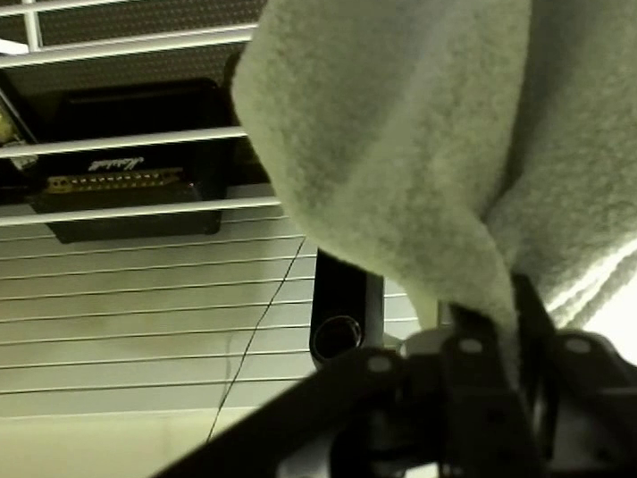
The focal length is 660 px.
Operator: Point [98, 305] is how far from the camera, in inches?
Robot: 72.4 inches
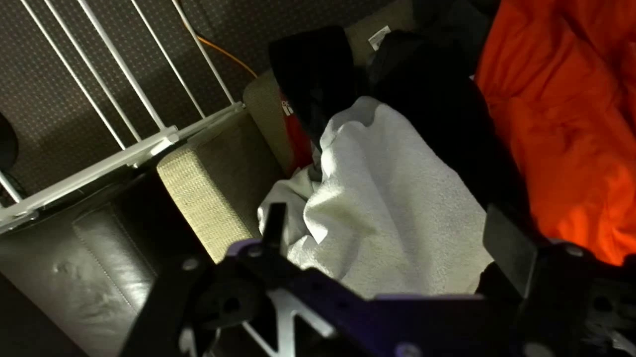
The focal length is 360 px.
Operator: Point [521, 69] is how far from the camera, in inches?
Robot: 20.0 inches
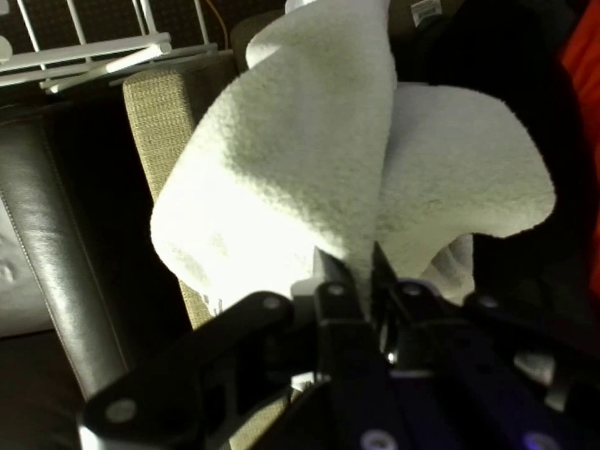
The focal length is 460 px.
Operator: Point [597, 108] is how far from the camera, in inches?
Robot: 19.9 inches
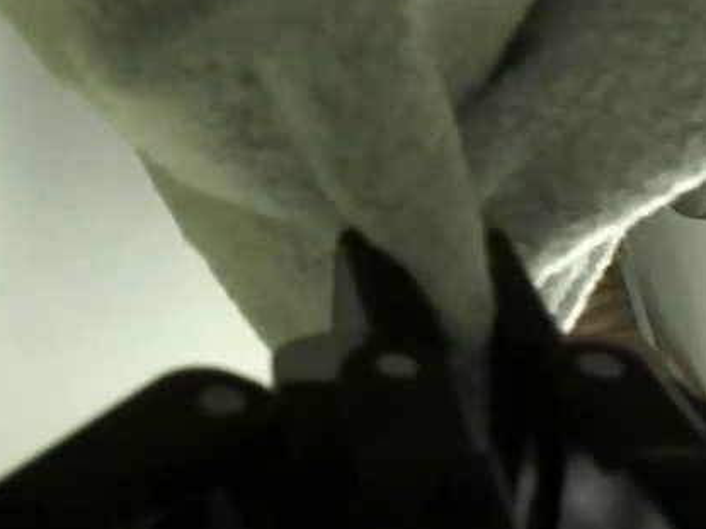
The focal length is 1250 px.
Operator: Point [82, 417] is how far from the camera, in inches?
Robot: 58.9 inches
